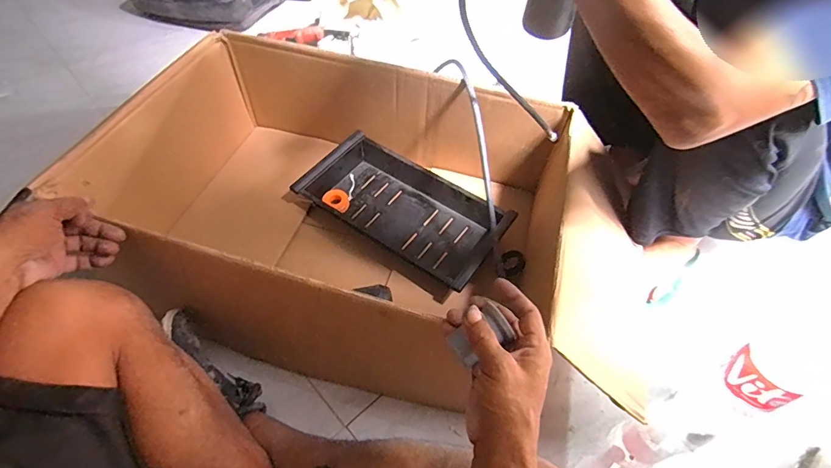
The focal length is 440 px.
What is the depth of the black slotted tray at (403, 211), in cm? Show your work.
Opposite edges: (324, 156), (488, 255)
Real size: about 37.6 cm
Apparent size = sqrt((488 - 324)^2 + (255 - 156)^2) = 192 px
Depth = focal length * real size / apparent size = 440 * 37.6 / 192 = 86.2 cm
